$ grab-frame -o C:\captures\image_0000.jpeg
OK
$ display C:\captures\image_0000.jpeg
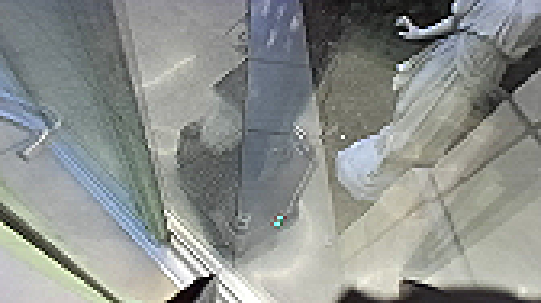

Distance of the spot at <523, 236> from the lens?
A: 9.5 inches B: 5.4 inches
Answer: A
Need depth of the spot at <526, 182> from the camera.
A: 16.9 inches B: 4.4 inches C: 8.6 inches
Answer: C
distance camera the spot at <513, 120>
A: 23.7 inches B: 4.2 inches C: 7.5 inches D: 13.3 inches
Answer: C
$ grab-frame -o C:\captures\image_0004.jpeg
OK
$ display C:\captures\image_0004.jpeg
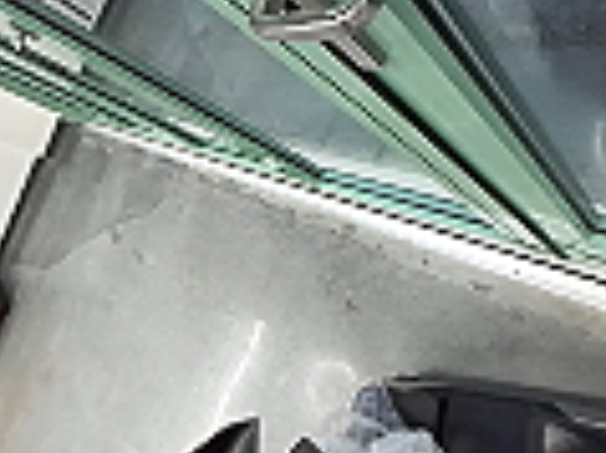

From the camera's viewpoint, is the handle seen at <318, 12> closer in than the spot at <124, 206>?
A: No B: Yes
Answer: B
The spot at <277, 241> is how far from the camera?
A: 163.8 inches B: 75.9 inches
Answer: B
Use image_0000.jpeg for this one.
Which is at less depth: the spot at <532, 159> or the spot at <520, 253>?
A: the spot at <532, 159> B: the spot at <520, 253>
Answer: A
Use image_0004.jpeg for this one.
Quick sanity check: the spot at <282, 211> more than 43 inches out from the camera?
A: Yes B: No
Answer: A
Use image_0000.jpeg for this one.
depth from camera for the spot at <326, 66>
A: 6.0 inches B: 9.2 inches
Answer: B
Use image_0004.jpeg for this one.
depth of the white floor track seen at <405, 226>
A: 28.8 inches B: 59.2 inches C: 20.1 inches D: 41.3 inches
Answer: B
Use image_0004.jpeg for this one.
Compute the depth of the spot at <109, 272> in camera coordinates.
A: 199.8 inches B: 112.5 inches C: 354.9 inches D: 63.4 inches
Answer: B
